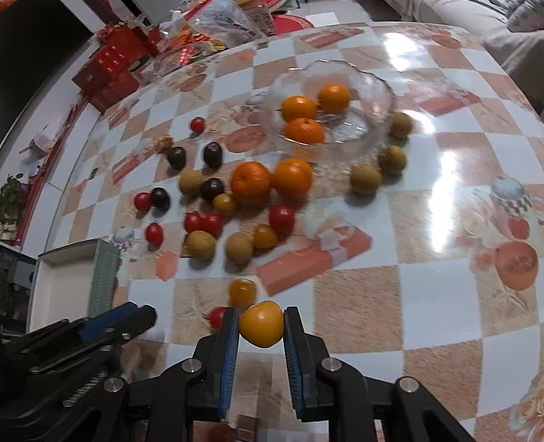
**Of the two, the yellow tomato located at column 262, row 323 and pixel column 243, row 409, which one is farther back?**
Pixel column 243, row 409

**Of the two, pixel column 332, row 99 and pixel column 298, row 300, which one is farther back?**
Pixel column 332, row 99

**Of the two, pixel column 379, row 226 and pixel column 104, row 340, which one is farther back?**
Pixel column 379, row 226

**Of the two, pixel column 75, row 153 and pixel column 393, row 263, which one is farther back?**
Pixel column 75, row 153

